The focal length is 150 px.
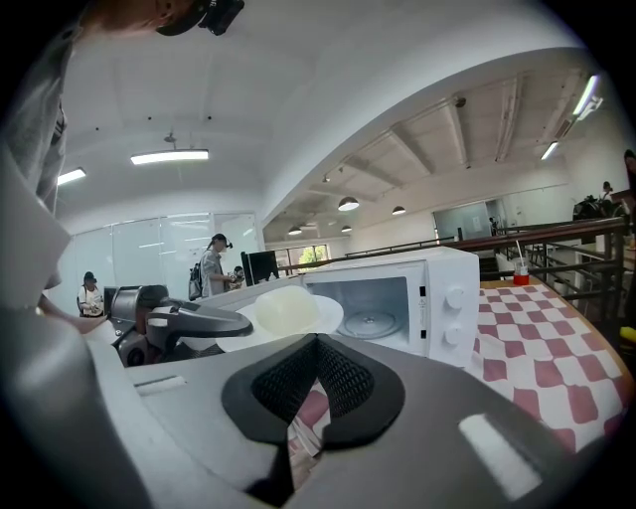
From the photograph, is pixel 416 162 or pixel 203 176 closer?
pixel 203 176

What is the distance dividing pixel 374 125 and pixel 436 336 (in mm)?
1630

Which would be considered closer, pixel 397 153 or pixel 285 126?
pixel 285 126

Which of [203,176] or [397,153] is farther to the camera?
[397,153]

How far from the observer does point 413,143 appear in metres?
2.93

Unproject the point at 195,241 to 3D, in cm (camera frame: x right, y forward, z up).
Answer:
(-245.4, 249.8, 32.8)

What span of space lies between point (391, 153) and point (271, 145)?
3.07 meters

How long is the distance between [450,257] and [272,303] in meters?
0.30

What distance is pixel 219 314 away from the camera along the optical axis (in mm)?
141

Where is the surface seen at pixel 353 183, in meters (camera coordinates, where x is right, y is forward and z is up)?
(1.103, 4.402, 2.343)

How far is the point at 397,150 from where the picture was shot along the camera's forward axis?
322.1 cm

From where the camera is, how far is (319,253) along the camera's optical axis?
545.7 centimetres

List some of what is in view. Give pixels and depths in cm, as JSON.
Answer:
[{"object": "dish", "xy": [283, 311], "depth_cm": 16.8}]

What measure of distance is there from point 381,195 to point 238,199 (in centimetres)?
478.8

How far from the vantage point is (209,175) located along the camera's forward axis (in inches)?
101.17

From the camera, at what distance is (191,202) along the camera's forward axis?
7.928 feet

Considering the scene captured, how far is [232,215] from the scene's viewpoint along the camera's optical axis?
9.669 ft

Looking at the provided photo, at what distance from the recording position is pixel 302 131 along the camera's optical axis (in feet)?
5.84
